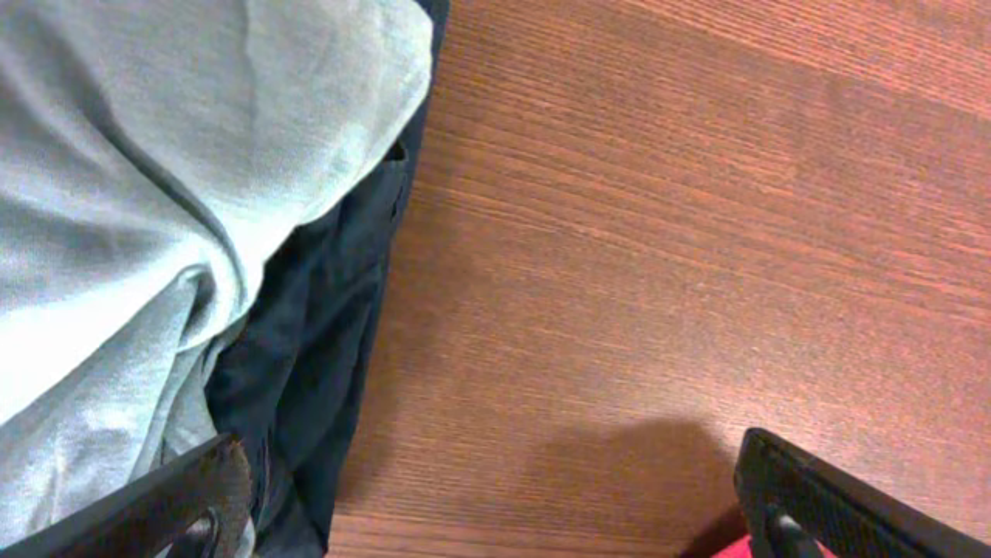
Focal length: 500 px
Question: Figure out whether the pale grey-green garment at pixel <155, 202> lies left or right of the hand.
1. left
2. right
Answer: 1

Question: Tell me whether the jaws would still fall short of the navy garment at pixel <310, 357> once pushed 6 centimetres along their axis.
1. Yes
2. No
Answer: 1

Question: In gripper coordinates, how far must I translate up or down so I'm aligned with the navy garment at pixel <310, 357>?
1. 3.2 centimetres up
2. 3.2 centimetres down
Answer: 2

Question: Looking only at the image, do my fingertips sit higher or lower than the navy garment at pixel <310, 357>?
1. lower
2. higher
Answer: 1

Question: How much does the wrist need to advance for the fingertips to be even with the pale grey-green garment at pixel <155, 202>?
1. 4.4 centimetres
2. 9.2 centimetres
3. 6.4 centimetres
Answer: 1

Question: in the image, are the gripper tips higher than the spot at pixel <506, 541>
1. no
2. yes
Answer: 2

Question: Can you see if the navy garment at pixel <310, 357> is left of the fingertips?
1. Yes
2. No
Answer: 1

